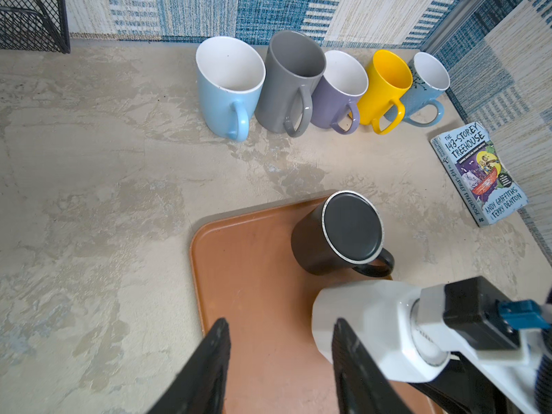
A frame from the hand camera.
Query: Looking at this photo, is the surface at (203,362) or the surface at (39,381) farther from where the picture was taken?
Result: The surface at (39,381).
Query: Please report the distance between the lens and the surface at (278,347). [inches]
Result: 11.3 inches.
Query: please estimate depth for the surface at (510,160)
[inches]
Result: 21.3 inches.
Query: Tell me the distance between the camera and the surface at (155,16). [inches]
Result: 14.8 inches.
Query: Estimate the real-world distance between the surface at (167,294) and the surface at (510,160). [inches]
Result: 30.4 inches.
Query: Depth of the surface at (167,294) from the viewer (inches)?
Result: 10.9 inches.
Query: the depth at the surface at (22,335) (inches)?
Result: 9.2 inches.
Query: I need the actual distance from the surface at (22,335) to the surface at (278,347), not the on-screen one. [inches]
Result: 10.1 inches.
